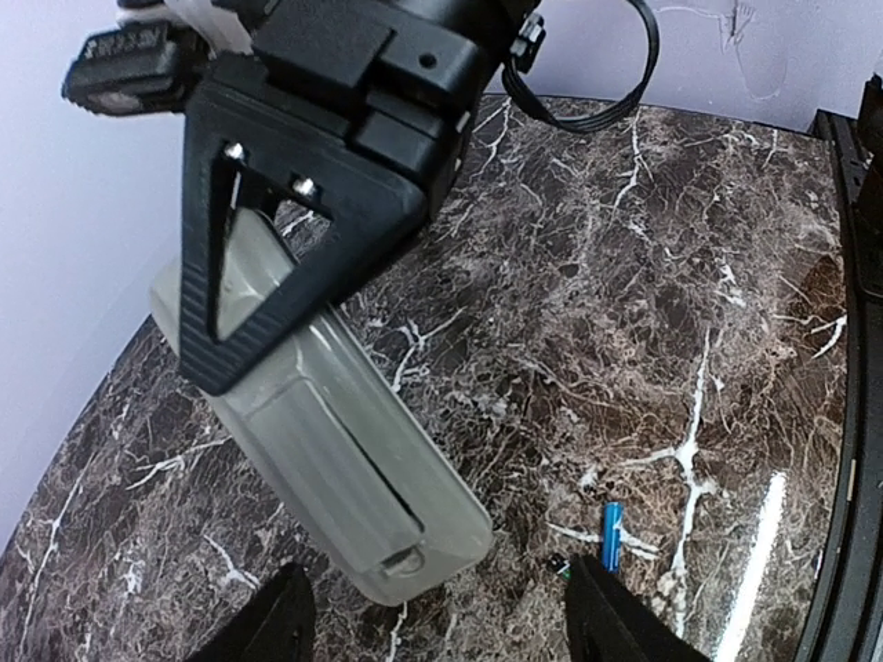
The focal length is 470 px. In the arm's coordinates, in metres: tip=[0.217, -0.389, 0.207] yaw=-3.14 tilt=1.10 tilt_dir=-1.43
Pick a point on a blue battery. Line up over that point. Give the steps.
Blue battery: at (614, 509)
Going straight down, the gripper lands at: (526, 619)
Offset right in the picture ~ 0.059 m
Offset up in the picture ~ 0.059 m
Picture right, in the arm's axes = (cos(yaw), sin(yaw)) = (cos(-3.14), sin(-3.14)) = (-1.000, -0.002)
Picture up, in the arm's axes = (-sin(yaw), cos(yaw)) = (0.002, -1.000)
Move = offset right * picture right + offset up * picture up = 0.059 * (-1.000, -0.002) + 0.059 * (0.002, -1.000) = (-0.059, -0.059) m
New position = tip + move = (0.217, -0.389) + (-0.059, -0.059) = (0.158, -0.448) m
Distance to move = sqrt((-0.059)**2 + (-0.059)**2) = 0.083 m
Lined up already (within 0.02 m)? 0.083 >= 0.02, so no
